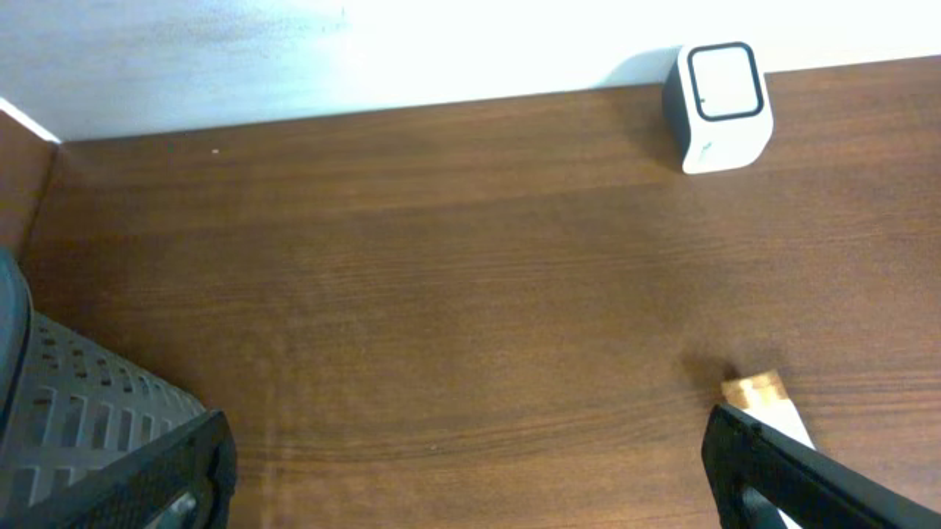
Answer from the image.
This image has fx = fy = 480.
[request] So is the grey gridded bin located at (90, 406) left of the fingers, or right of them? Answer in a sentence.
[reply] Relative to the gripper, the grey gridded bin located at (90, 406) is on the left.
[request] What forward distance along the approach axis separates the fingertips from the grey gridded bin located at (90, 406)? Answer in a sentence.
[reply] The approach-axis offset between the TCP and the grey gridded bin located at (90, 406) is 14.3 cm.
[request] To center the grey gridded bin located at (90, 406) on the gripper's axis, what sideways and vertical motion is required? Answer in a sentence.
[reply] The alignment correction needed for the grey gridded bin located at (90, 406) in the gripper frame is 22.6 cm to the left and 12.6 cm down.
